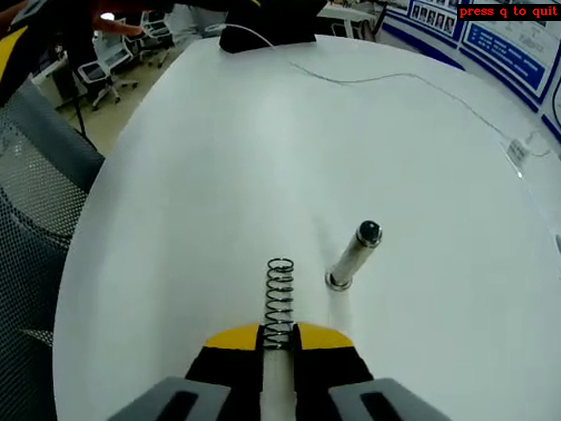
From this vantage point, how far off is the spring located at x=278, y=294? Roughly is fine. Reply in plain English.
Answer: The camera is 131 millimeters from the spring located at x=278, y=294.
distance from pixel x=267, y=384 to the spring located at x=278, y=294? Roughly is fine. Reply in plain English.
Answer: Approximately 54 millimeters.
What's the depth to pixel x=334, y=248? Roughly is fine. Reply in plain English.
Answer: The depth is 150 millimeters.
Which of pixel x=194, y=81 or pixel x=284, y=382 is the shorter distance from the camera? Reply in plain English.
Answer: Pixel x=284, y=382 is closest.
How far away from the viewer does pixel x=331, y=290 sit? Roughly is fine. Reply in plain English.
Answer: Estimated at 133 millimeters.
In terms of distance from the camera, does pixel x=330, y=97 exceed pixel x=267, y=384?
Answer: yep
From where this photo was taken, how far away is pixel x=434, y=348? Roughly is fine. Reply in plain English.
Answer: Roughly 107 millimeters.
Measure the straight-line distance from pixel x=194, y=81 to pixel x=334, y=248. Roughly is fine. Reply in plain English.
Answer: That's roughly 316 millimeters.
